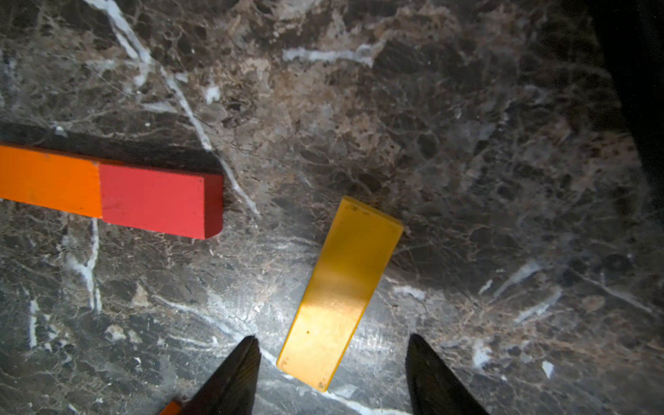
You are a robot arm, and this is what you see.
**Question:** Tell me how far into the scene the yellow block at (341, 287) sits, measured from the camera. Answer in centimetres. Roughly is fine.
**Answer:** 11 centimetres

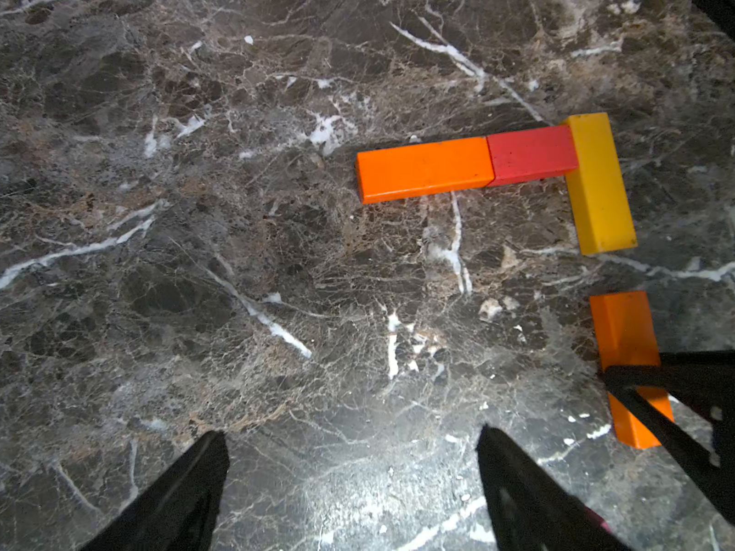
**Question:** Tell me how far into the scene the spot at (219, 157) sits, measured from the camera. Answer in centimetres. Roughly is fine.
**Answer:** 20 centimetres

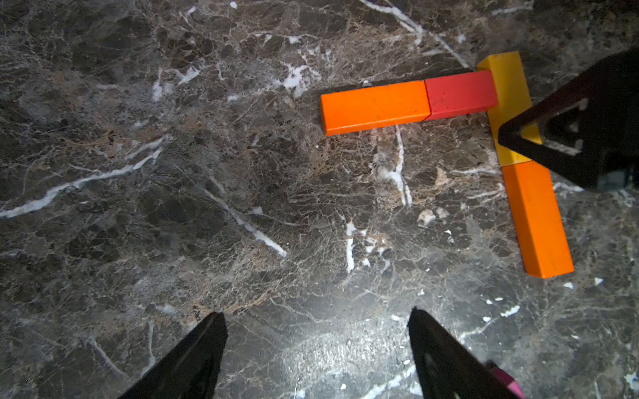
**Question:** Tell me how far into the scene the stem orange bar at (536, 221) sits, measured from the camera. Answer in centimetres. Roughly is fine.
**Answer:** 19 centimetres

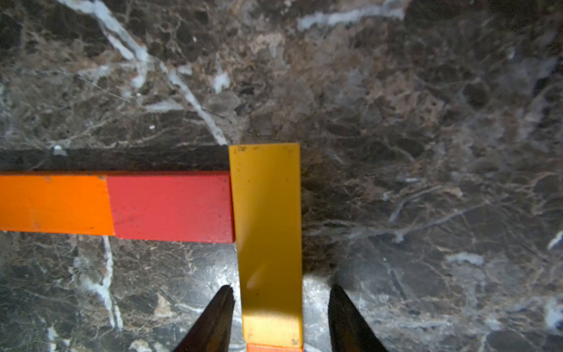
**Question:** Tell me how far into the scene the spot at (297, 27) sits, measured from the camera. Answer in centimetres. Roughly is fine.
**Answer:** 8 centimetres

